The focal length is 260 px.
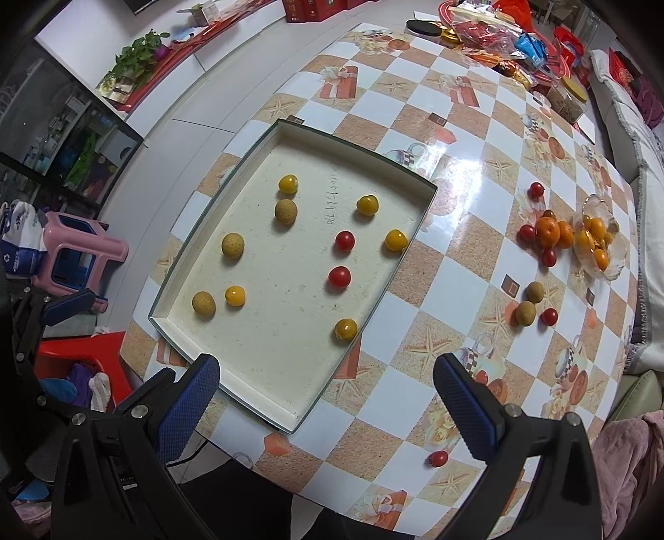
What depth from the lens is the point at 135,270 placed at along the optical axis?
36.81 inches

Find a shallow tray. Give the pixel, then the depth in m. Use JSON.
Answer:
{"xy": [429, 195], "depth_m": 0.250}

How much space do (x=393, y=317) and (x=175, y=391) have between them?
21.6cm

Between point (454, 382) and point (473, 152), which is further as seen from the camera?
point (473, 152)

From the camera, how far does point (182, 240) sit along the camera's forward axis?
0.28 m

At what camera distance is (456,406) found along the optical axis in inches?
3.22

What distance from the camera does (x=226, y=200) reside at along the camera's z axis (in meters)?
0.27

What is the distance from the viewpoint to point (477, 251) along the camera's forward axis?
0.25m

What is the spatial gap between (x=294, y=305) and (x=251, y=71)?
1508 mm

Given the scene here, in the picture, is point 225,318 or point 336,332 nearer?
point 336,332

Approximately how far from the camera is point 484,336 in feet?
0.78

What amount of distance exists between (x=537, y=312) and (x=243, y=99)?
1.41 meters

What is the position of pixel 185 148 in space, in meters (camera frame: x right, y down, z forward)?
(-0.697, -0.672, 0.997)

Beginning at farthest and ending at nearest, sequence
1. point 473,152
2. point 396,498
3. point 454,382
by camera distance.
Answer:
1. point 473,152
2. point 396,498
3. point 454,382

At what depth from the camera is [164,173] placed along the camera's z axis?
3.246 ft

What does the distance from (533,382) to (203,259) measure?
0.43 metres

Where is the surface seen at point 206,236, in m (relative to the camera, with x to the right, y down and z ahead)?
(-0.142, -0.055, 0.277)

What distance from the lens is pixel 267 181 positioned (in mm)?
285
